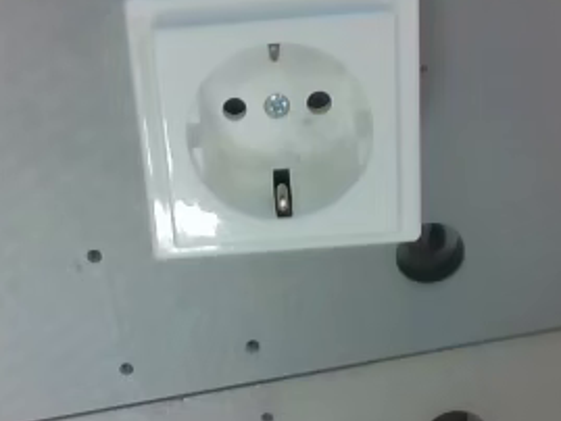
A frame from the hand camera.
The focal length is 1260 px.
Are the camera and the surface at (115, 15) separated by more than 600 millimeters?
no
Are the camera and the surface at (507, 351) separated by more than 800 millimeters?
no
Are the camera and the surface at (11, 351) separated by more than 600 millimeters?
no
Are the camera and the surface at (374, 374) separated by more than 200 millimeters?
yes
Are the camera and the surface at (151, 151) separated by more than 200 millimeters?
yes
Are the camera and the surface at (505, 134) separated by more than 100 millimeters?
yes
